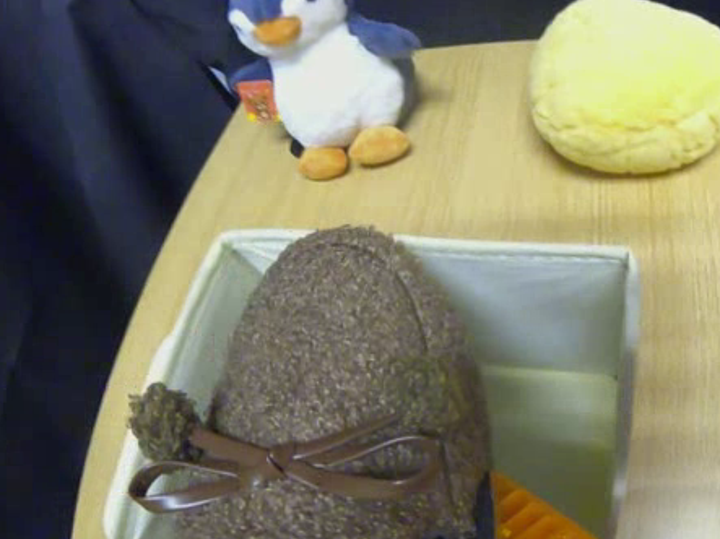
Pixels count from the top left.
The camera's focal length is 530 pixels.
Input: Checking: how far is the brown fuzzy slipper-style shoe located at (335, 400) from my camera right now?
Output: 0.134 meters
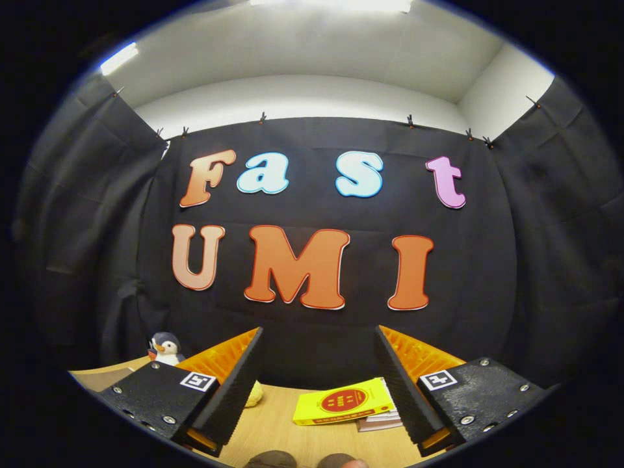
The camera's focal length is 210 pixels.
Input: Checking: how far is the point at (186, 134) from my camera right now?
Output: 1.209 meters
